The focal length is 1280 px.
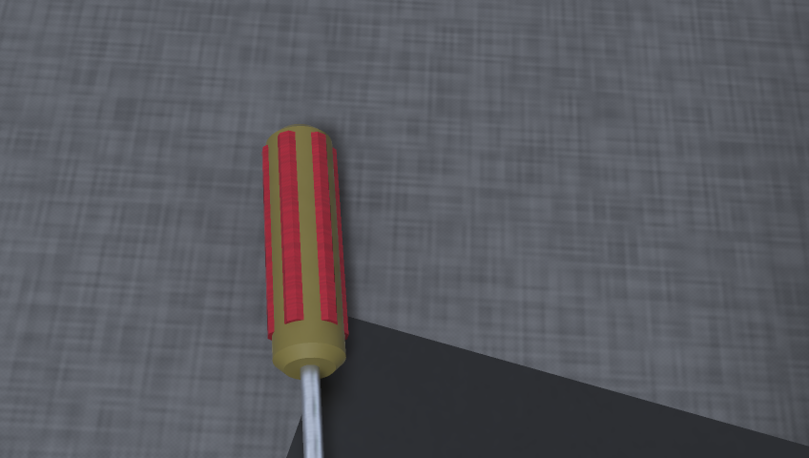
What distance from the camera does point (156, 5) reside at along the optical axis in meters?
0.433

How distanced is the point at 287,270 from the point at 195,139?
0.070m

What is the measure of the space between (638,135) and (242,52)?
133 mm

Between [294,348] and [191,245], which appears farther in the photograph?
[191,245]

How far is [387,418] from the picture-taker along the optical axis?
358mm

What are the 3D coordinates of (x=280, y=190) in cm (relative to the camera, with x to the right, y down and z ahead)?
(-3.6, -1.1, 37.3)

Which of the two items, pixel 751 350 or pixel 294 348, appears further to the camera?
pixel 751 350

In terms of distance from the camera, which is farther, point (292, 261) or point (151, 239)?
point (151, 239)

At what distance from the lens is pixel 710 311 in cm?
38.2

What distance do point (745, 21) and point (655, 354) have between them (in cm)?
13.6

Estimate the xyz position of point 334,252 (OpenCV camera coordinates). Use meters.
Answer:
(-0.020, 0.007, 0.367)

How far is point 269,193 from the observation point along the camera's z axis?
1.239ft

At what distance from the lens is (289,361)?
34.8 cm

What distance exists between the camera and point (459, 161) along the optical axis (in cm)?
40.6

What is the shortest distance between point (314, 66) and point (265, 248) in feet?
0.263

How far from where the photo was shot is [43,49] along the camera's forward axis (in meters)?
0.421

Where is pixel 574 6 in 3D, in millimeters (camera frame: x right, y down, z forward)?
(59, -77, 442)

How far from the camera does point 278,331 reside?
352 millimetres

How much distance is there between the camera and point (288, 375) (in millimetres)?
355

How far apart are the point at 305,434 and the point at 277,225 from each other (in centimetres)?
6.3

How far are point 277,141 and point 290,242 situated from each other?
37mm
